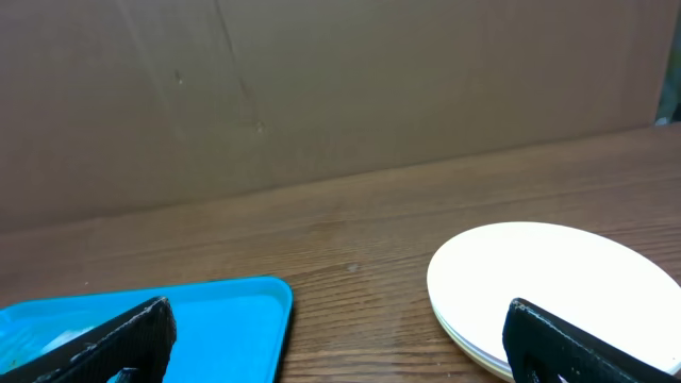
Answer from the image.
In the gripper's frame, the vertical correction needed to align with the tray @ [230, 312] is 8 inches down.
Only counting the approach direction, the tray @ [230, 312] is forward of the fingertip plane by 8 inches.
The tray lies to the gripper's left.
